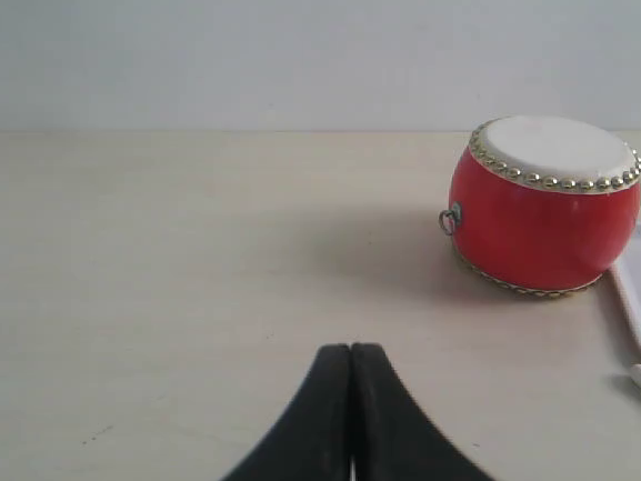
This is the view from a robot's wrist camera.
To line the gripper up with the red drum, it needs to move 0.132 metres to the right.
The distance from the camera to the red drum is 0.376 metres.
